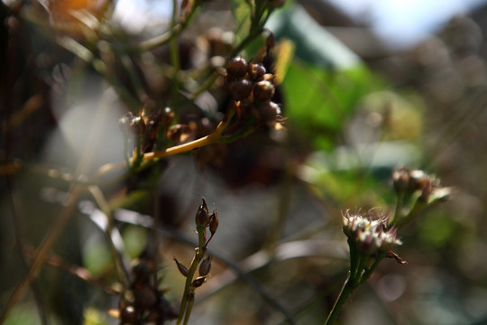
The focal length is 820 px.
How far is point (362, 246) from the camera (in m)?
0.16
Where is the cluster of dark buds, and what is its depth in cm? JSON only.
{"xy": [252, 92], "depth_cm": 16.1}
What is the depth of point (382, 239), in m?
0.16
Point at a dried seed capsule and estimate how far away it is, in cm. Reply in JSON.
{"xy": [202, 215], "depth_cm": 15.6}
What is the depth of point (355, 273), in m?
0.16
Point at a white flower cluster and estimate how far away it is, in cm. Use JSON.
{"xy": [370, 233], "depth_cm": 16.5}
